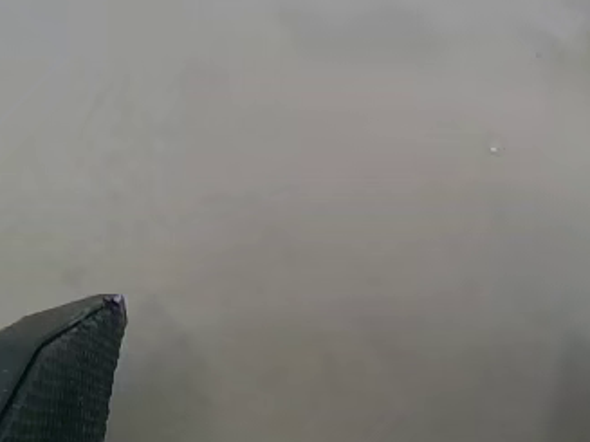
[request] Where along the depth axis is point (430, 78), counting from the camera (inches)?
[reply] 6.3 inches
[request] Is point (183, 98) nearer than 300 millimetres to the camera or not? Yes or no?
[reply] Yes
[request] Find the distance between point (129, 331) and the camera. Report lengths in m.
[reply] 0.111 metres
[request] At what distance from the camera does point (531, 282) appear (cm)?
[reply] 11.8 centimetres
